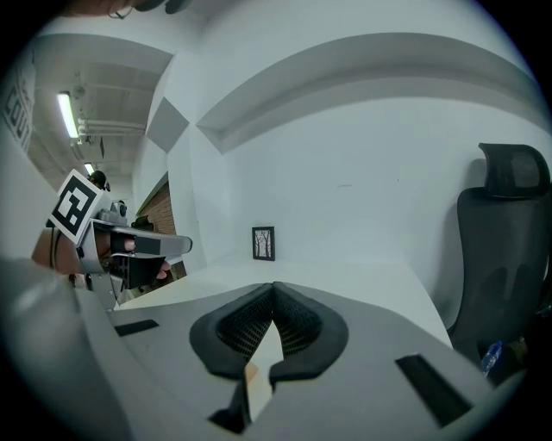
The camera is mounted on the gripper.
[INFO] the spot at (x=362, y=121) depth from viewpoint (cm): 32.2
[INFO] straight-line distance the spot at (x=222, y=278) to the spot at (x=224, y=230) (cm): 28.1
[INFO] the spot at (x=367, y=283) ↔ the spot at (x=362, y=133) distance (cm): 46.8
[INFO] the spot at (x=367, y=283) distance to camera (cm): 30.7
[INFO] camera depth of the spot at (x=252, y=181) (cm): 58.7
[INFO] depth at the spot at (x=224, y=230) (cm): 66.6
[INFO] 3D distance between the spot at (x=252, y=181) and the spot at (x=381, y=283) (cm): 62.0
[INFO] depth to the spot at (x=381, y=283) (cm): 28.8
